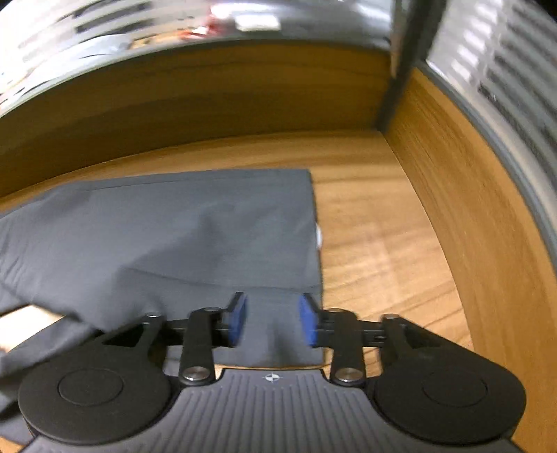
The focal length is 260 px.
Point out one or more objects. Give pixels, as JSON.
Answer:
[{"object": "raised wooden wall", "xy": [195, 97]}]

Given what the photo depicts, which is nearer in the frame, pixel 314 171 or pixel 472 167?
pixel 472 167

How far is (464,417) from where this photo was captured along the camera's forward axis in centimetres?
3.4

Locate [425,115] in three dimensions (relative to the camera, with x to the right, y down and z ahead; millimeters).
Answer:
(178, -141, 247)

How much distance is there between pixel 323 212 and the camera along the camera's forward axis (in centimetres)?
26.6

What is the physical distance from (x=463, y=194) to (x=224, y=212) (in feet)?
0.81

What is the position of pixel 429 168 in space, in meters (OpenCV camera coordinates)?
(0.183, -0.080, 0.265)

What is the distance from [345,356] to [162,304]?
0.18 meters

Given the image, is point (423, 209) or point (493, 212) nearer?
point (493, 212)

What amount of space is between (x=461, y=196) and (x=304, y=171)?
17.6 cm

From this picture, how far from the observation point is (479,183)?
0.638 feet

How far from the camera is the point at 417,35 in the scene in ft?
0.64

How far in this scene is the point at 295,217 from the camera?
10.05 inches

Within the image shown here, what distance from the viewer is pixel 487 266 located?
0.20 meters

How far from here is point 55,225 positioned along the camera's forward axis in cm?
22.8

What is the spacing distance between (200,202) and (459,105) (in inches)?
11.39

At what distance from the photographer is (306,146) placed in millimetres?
310
